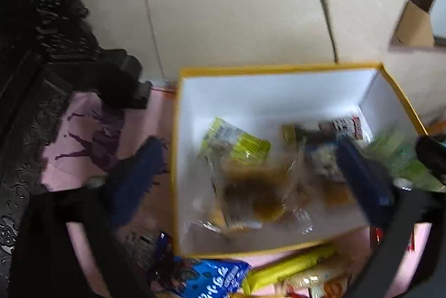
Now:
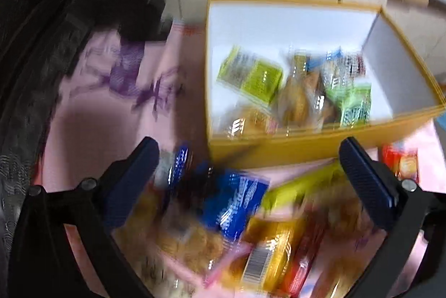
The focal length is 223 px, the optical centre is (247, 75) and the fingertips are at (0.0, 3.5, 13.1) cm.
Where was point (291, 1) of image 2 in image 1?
[276, 70]
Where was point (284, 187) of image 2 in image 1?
[266, 271]
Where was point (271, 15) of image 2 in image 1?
[253, 87]
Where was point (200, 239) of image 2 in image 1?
out of view
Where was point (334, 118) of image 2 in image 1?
[323, 204]
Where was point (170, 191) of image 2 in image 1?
[151, 272]
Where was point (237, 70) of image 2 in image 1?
[220, 144]
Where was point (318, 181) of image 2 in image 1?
[302, 265]
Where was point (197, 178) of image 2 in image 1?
[175, 264]
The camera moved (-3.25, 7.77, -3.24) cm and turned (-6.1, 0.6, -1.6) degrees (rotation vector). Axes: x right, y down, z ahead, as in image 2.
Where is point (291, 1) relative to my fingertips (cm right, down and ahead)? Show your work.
Same point in image 1: (276, 70)
Lens distortion: too large to triangulate
Depth by eye ≈ 33.7 cm
Right of the camera ≈ 6.9 cm
Down from the camera ≈ -11.7 cm
From the fingertips = (right, down, depth) - fingertips = (6.9, -11.7, 33.7) - (0.0, 3.5, 13.1) = (6.9, -15.2, 20.6) cm
Would the fingertips close on that exact spot? no
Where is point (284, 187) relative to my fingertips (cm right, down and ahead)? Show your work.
Same point in image 1: (266, 271)
Lens distortion: too large to triangulate
Depth by eye ≈ 24.8 cm
Right of the camera ≈ 4.6 cm
Down from the camera ≈ 13.9 cm
From the fingertips = (right, down, depth) - fingertips = (4.6, 13.9, 24.8) - (0.0, 3.5, 13.1) = (4.6, 10.4, 11.7) cm
Would the fingertips close on that exact spot? no
